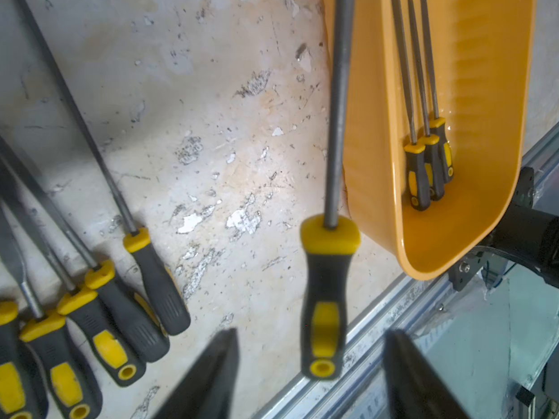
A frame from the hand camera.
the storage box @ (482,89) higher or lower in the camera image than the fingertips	higher
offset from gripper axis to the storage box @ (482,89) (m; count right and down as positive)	(0.147, -0.029)
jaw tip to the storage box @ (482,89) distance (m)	0.257
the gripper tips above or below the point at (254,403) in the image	above
